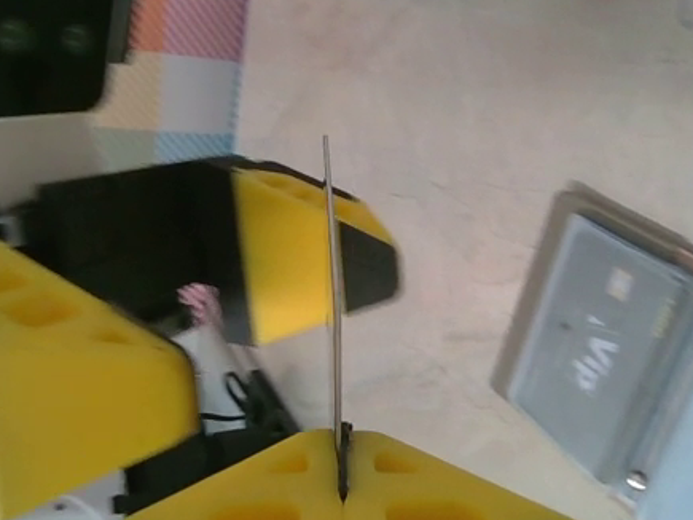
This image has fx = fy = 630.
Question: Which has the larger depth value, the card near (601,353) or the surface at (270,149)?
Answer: surface at (270,149)

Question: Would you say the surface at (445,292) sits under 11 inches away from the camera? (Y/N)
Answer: N

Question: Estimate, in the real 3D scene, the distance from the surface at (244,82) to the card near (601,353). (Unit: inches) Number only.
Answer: 20.1

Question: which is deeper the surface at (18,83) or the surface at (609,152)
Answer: surface at (609,152)

